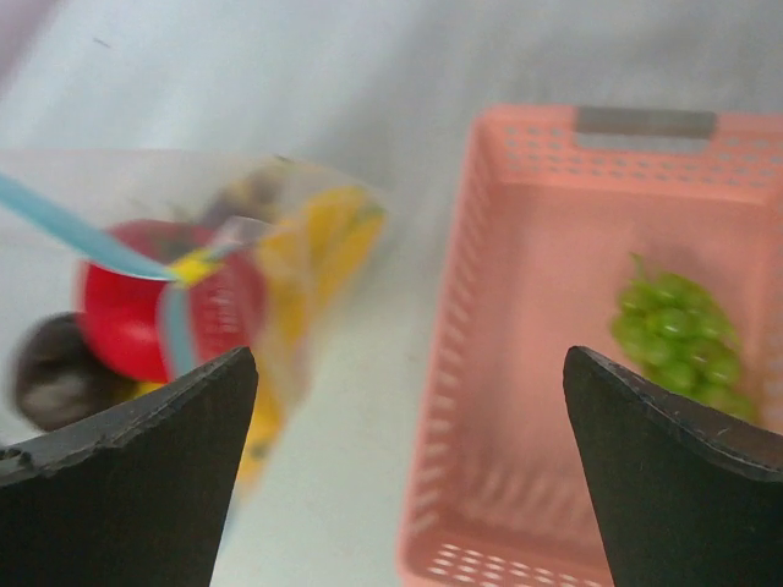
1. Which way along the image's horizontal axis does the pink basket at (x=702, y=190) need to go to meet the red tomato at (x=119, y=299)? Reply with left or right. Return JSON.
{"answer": "left"}
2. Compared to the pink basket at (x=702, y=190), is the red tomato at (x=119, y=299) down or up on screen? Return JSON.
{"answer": "down"}
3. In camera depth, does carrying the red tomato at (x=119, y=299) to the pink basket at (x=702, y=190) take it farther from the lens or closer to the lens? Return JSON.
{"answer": "farther"}
